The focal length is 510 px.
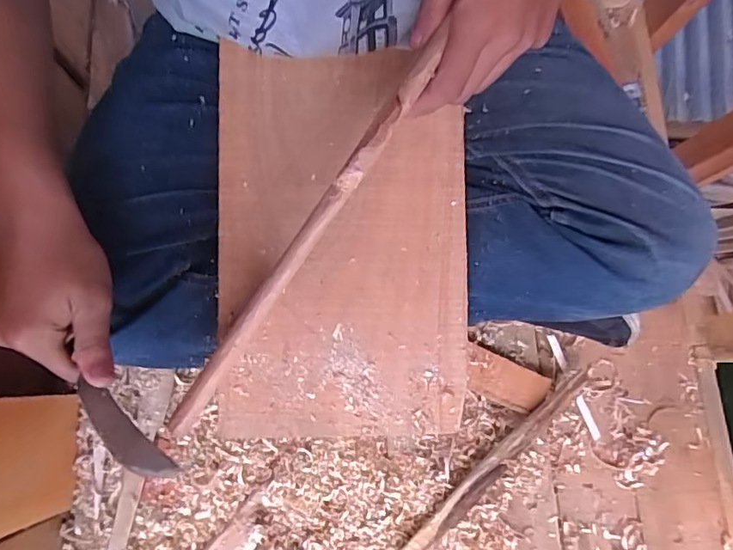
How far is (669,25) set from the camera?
644mm

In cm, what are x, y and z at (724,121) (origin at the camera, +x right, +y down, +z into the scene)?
(36.5, -15.7, 54.5)

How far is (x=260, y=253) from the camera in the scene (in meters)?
0.41

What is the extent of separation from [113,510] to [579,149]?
561 millimetres

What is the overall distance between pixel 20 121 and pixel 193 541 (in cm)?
43.0

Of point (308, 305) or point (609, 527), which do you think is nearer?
point (308, 305)

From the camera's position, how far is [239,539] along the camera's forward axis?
521 millimetres

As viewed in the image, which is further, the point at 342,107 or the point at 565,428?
the point at 565,428

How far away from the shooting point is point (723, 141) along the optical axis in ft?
1.80

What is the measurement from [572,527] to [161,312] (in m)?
0.47

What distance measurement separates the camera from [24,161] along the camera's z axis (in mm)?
307

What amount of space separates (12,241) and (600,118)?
43.8 centimetres

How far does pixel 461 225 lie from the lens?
427 millimetres

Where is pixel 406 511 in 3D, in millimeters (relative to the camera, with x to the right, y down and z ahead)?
(42, 248, 542)

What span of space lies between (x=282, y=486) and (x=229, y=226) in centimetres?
29.6

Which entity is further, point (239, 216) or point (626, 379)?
point (626, 379)

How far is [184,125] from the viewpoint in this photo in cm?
42.6

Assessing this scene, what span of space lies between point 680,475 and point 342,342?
1.382 ft

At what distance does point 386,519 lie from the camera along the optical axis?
54.2 cm

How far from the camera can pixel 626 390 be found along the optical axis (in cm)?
58.4

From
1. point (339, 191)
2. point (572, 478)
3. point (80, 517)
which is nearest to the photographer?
point (339, 191)

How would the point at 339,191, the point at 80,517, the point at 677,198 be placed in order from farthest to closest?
the point at 80,517 > the point at 677,198 > the point at 339,191

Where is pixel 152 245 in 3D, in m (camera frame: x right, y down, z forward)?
(-0.169, -0.023, 0.397)
